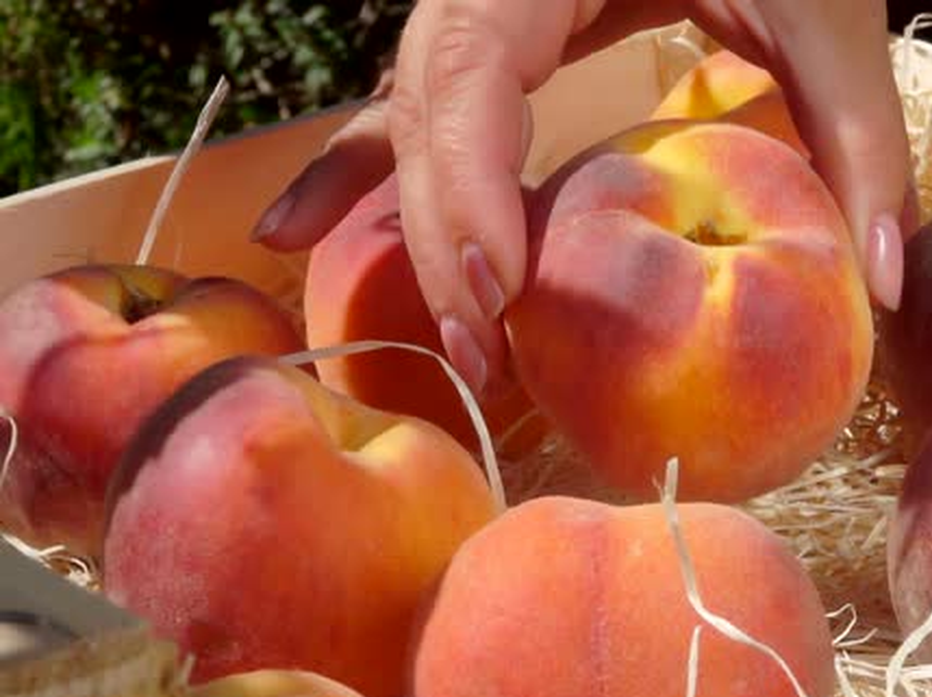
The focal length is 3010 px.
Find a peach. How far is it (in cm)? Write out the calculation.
Position in the image: (694, 309)
Endpoints: (628, 131), (754, 491)
Size in pixels = √((754 - 628)² + (491 - 131)²) = 381 px
Physical size ≈ 7.6 cm
Depth = focal length × physical size / size in pixels = 3010 × 7.6 / 381 = 60.0 cm
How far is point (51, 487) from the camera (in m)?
0.640
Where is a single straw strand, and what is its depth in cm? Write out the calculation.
Position in the image: (181, 168)
Endpoints: (137, 263), (224, 77)
Size in pixels = √((224 - 137)² + (263 - 77)²) = 205 px
Physical size ≈ 4.8 cm
Depth = focal length × physical size / size in pixels = 3010 × 4.8 / 205 = 70.5 cm
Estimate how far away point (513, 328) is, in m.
0.617
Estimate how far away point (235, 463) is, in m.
0.550
